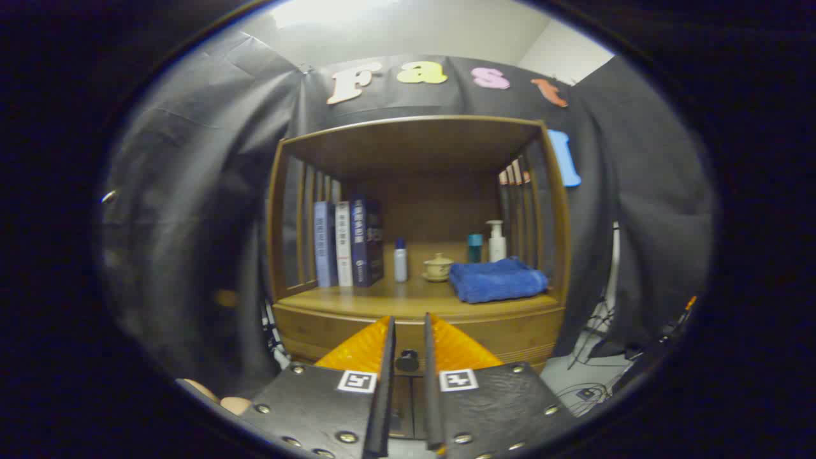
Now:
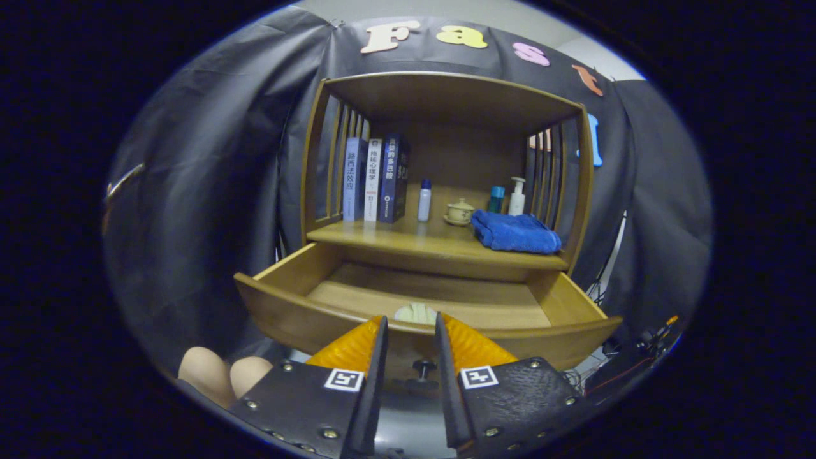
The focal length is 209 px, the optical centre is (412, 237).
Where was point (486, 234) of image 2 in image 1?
[461, 290]
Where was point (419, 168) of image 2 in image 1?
[393, 226]
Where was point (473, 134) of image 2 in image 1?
[442, 183]
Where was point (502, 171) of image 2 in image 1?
[477, 215]
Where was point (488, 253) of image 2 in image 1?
[466, 308]
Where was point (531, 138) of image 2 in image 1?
[501, 174]
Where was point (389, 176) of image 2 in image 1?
[359, 240]
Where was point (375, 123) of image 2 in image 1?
[346, 183]
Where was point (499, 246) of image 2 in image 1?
[475, 299]
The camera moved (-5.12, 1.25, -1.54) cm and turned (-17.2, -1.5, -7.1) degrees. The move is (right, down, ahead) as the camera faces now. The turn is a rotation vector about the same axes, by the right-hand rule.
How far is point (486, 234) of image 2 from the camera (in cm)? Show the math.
In image 1: (461, 290)
Lens distortion: too large to triangulate
Estimated depth ≈ 39.5 cm
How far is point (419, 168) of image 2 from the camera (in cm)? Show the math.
In image 1: (393, 226)
Lens distortion: too large to triangulate
Estimated depth ≈ 65.5 cm
